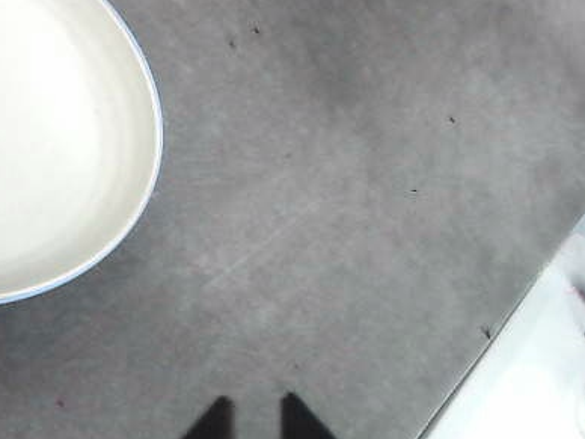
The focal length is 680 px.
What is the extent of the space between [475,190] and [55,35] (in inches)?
12.13

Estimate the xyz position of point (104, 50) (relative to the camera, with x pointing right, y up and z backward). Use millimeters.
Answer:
(-90, 80, -327)

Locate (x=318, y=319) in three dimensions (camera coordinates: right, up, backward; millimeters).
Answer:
(15, -57, -389)

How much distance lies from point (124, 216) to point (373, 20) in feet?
0.952

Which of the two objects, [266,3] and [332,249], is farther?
[266,3]

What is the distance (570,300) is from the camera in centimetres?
50.9

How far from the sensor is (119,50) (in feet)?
1.066

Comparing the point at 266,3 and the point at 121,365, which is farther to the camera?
the point at 266,3

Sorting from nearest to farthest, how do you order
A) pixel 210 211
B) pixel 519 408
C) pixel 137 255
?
pixel 137 255, pixel 210 211, pixel 519 408

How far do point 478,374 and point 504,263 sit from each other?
0.298ft

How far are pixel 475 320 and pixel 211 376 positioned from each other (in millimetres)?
196

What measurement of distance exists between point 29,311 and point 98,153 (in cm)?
8.0

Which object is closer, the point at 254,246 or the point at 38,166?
the point at 38,166

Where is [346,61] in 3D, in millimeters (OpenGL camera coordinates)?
(36, 108, -477)

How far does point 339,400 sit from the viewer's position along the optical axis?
37.7 cm

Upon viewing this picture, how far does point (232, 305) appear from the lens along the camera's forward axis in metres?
0.363

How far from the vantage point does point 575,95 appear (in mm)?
616

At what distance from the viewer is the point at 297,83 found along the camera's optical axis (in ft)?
1.461

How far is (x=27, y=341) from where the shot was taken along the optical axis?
11.82 inches

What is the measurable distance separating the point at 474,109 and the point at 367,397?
0.837 feet

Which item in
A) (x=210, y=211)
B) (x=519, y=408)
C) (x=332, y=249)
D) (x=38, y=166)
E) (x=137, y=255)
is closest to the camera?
(x=38, y=166)

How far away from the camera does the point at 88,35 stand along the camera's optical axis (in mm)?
328

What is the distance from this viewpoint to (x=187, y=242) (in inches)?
14.26
